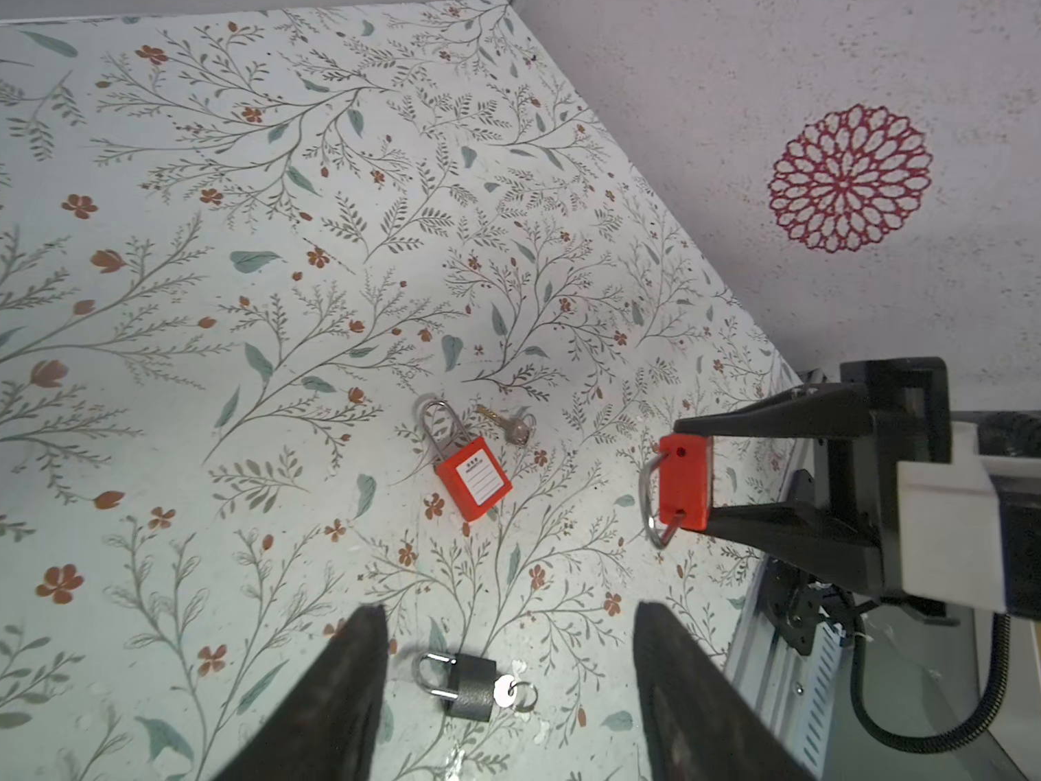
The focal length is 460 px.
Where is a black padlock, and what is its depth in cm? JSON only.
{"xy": [465, 696], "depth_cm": 28.5}
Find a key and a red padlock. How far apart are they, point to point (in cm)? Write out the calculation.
Key: at (516, 427), depth ≈ 39.0 cm
Red padlock: at (470, 473), depth ≈ 33.6 cm
Offset across the image ≈ 4.2 cm
Depth offset = 39.0 - 33.6 = 5.4 cm
Total distance = √(offset across the image² + depth offset²) = √(4.2² + 5.4²) = 6.8 cm
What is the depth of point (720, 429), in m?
0.22
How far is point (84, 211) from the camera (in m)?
0.29
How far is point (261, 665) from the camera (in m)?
0.25
